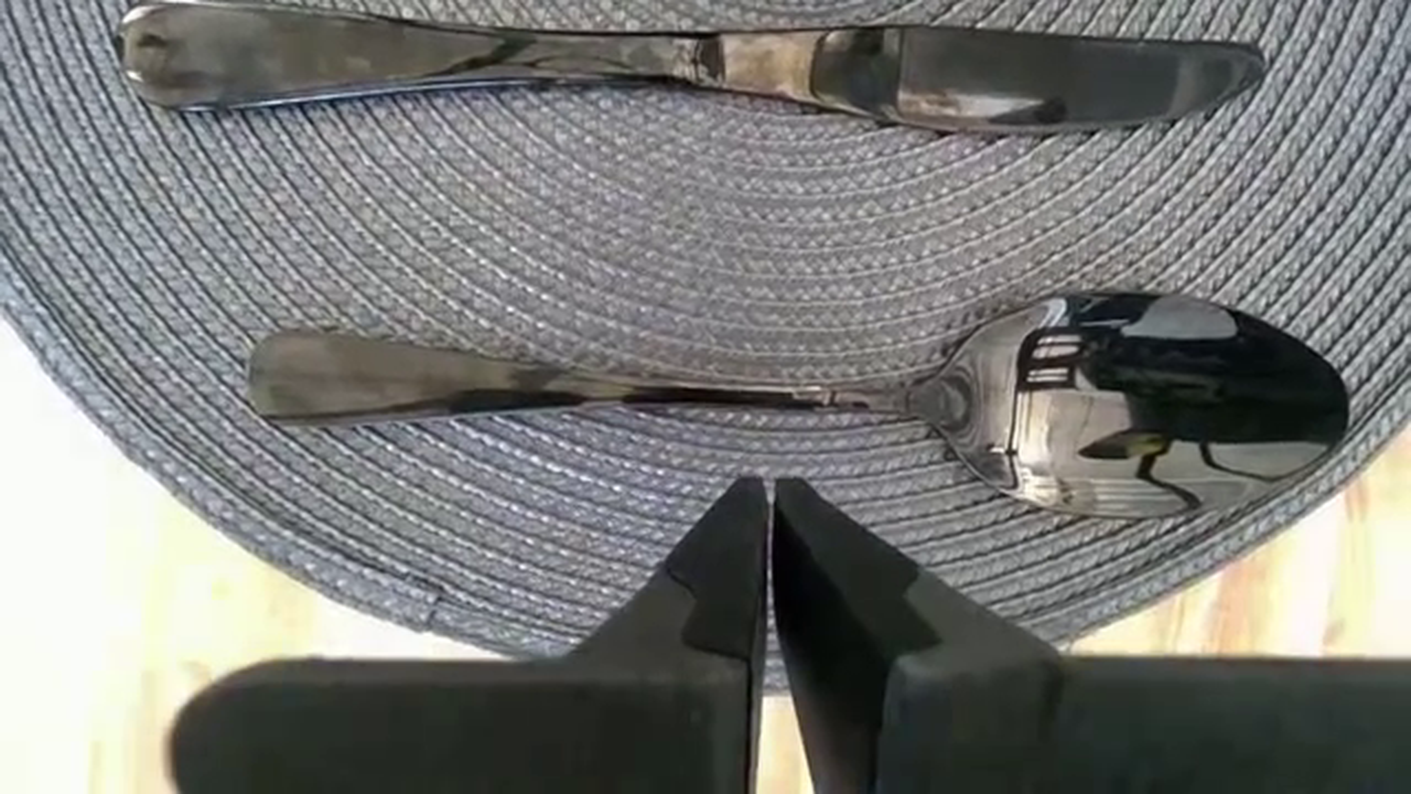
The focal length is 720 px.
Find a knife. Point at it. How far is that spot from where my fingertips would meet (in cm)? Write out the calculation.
Where the fingertips would meet: pixel (770, 521), depth ≈ 10.9 cm
Knife: pixel (686, 65), depth ≈ 13.7 cm
Forward = object depth − fingertip depth = 13.7 − 10.9 = 2.8 cm
Right of the fingertips ≈ -1.3 cm
Down from the fingertips ≈ -8.3 cm
Distance = √(forward² + right² + down²) = √(2.8² + (-1.3)² + (-8.3)²) = 8.9 cm
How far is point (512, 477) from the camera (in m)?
0.143
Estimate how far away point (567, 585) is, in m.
0.144
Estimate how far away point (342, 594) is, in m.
0.142
